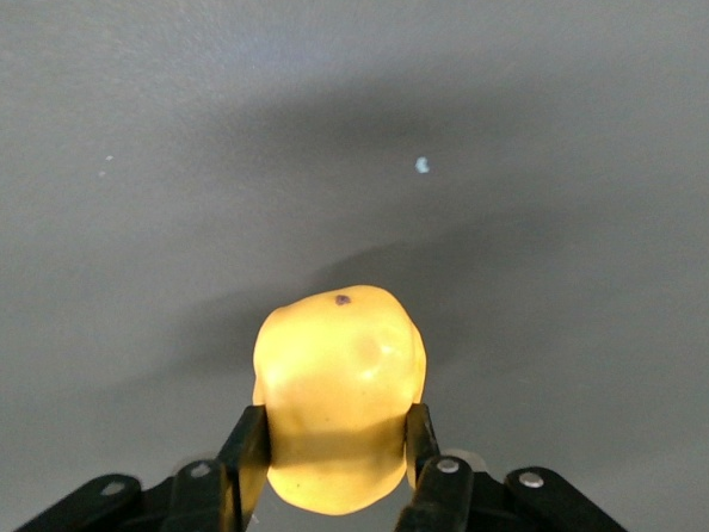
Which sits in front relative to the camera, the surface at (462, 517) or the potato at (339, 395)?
The surface at (462, 517).

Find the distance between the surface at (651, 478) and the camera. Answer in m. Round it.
0.30 metres.

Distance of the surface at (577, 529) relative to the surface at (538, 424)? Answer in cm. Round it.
19 centimetres.

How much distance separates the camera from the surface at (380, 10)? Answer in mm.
173 millimetres.

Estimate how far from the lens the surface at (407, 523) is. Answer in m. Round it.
0.09 metres.

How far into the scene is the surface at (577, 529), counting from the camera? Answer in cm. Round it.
9 centimetres.

